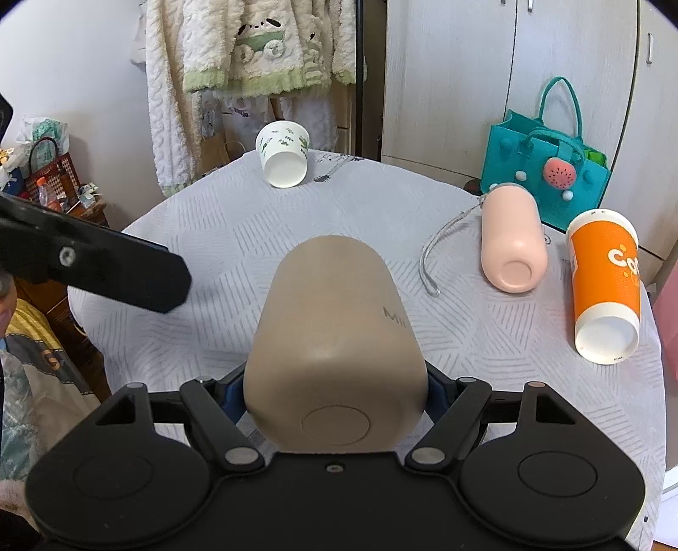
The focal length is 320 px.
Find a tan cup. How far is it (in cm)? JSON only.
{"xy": [335, 339], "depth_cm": 9.5}
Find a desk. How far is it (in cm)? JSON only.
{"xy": [212, 237], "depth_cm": 30.0}
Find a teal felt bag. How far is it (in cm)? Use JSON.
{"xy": [547, 170], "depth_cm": 51.3}
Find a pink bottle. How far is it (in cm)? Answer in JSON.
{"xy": [513, 242], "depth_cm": 21.5}
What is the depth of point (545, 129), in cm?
40.5
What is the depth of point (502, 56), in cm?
54.6
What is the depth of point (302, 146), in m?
0.36
